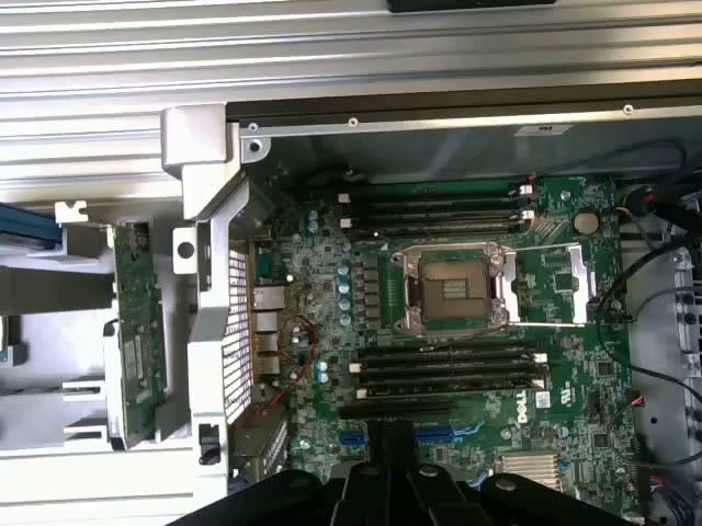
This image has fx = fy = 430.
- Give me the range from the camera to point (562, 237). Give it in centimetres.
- 35.9 centimetres.
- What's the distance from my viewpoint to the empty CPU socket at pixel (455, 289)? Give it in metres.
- 0.357 metres.
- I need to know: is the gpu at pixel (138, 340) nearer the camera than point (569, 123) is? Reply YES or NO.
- NO.
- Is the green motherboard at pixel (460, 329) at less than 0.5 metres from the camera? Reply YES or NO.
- YES.
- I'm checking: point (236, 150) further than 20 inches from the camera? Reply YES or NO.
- NO.
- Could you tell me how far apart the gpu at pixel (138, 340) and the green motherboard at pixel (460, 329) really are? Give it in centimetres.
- 24.9 centimetres.
